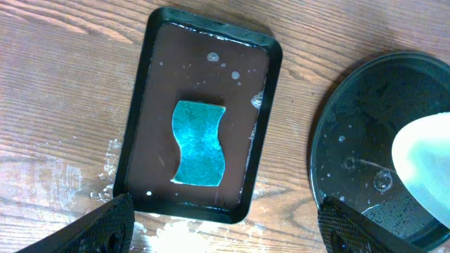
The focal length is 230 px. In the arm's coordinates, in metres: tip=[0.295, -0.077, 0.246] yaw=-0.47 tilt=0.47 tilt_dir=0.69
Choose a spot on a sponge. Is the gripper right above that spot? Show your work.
Sponge: at (199, 143)
Going straight down, the gripper lands at: (192, 144)
Gap right in the image ≈ 0.011 m
Gap up in the image ≈ 0.002 m
Image right, in the arm's axes = (cos(yaw), sin(yaw)) = (cos(-0.47), sin(-0.47)) = (0.892, -0.453)
Image up, in the arm's axes = (-sin(yaw), cos(yaw)) = (0.453, 0.892)
Move = gap right × image right + gap up × image up = 0.011 × (0.892, -0.453) + 0.002 × (0.453, 0.892) = (0.011, -0.003) m
Target = tip + move = (0.295, -0.077) + (0.011, -0.003) = (0.306, -0.080) m
Distance to move = √(0.011² + (-0.003)²) = 0.011 m
Lined up (within 0.02 m)? 0.011 < 0.02, so yes
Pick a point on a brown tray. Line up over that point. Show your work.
Brown tray: at (210, 70)
Going straight down, the gripper lands at: (192, 144)
Gap right in the image ≈ 0.027 m
Gap up in the image ≈ 0.112 m
Image right, in the arm's axes = (cos(yaw), sin(yaw)) = (cos(-0.47), sin(-0.47)) = (0.892, -0.453)
Image up, in the arm's axes = (-sin(yaw), cos(yaw)) = (0.453, 0.892)
Move = gap right × image right + gap up × image up = 0.027 × (0.892, -0.453) + 0.112 × (0.453, 0.892) = (0.075, 0.088) m
Target = tip + move = (0.295, -0.077) + (0.075, 0.088) = (0.370, 0.011) m
Distance to move = √(0.075² + 0.088²) = 0.116 m
Lined up to begin with (within 0.02 m)? 0.116 ≥ 0.02, so no
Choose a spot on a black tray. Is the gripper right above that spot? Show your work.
Black tray: at (351, 126)
Going straight down, the gripper lands at: (192, 144)
Gap right in the image ≈ 0.269 m
Gap up in the image ≈ 0.027 m
Image right, in the arm's axes = (cos(yaw), sin(yaw)) = (cos(-0.47), sin(-0.47)) = (0.892, -0.453)
Image up, in the arm's axes = (-sin(yaw), cos(yaw)) = (0.453, 0.892)
Move = gap right × image right + gap up × image up = 0.269 × (0.892, -0.453) + 0.027 × (0.453, 0.892) = (0.252, -0.098) m
Target = tip + move = (0.295, -0.077) + (0.252, -0.098) = (0.547, -0.175) m
Distance to move = √(0.252² + (-0.098)²) = 0.270 m
Lined up (within 0.02 m)? 0.270 ≥ 0.02, so no
